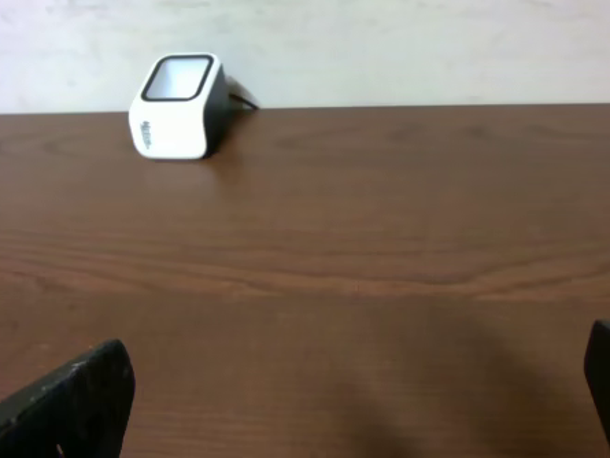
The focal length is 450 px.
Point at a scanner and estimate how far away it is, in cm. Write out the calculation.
Location: (176, 106)
Edges: (130, 106), (229, 106)
Apparent size = 229 - 130 = 99 px
Physical size ≈ 11.5 cm
Depth = focal length * physical size / apparent size = 450 * 11.5 / 99 = 52.3 cm
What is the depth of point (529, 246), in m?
0.360
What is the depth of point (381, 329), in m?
0.298
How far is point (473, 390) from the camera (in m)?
0.259
